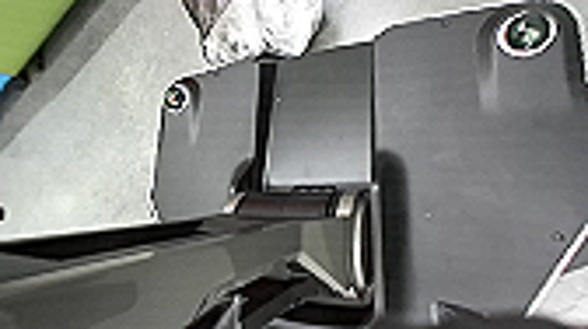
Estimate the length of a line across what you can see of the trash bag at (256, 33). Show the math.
True size ≈ 24.6 cm
Opposite edges: (201, 33), (313, 33)
Apparent size = 313 - 201 = 112 px
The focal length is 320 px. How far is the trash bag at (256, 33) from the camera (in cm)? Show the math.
Depth = focal length × true size / apparent size = 320 × 24.6 / 112 = 70.3 cm
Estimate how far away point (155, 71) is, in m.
1.036
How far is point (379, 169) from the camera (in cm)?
40.8
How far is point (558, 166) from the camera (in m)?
0.336
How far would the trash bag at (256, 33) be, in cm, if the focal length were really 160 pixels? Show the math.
Depth = focal length × true size / apparent size = 160 × 24.6 / 112 = 35.1 cm
